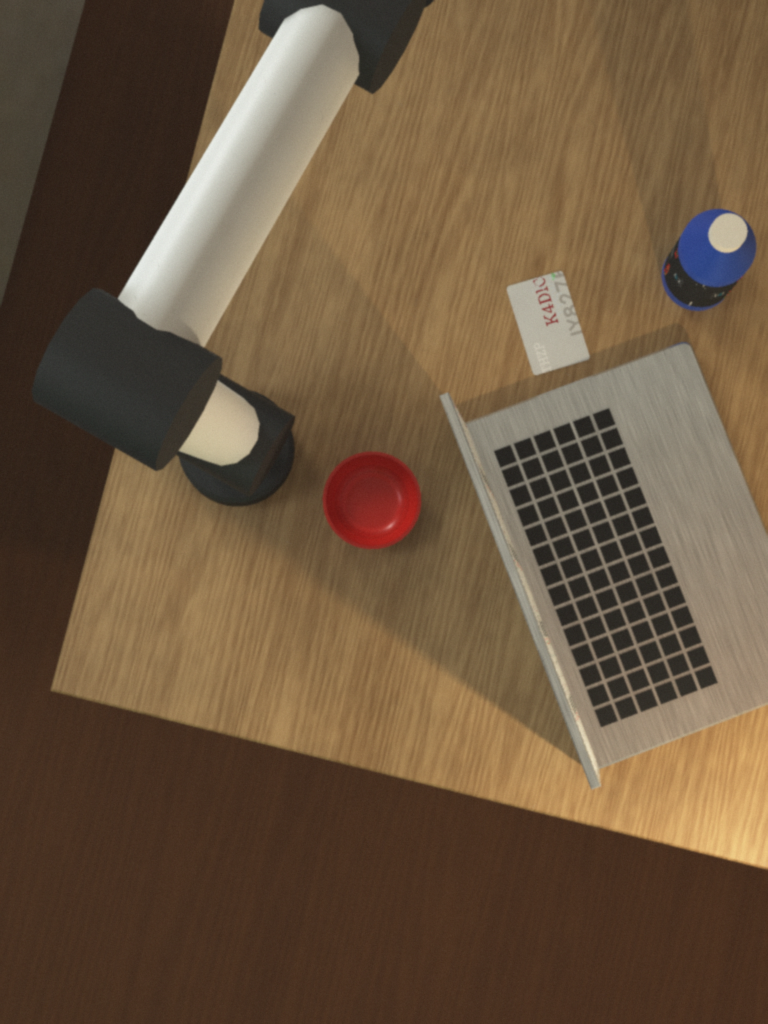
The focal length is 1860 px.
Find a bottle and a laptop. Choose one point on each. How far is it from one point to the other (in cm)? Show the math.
Bottle: at (708, 259), depth ~ 157.4 cm
Laptop: at (629, 551), depth ~ 166.0 cm
Gap across the image ~ 25.5 cm
Depth gap = 166.0 - 157.4 = 8.6 cm
Straight-line distance = sqrt(gap across the image**2 + depth gap**2) = sqrt(25.5**2 + 8.6**2) = 26.9 cm
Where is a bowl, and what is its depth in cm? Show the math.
Position in the image: (371, 500)
Edges: (323, 500), (420, 500)
Apparent size = 420 - 323 = 97 px
Real size ~ 8.6 cm
Distance from the camera = focal length * real size / apparent size = 1860 * 8.6 / 97 = 164.9 cm
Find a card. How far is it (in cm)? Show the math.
Position in the image: (548, 323)
Edges: (534, 278), (561, 366)
Apparent size = sqrt((561 - 534)**2 + (366 - 278)**2) = 92 px
Real size ~ 8.6 cm
Distance from the camera = focal length * real size / apparent size = 1860 * 8.6 / 92 = 173.9 cm
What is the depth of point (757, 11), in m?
1.731
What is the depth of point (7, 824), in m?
2.265
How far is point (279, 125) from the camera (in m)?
1.157
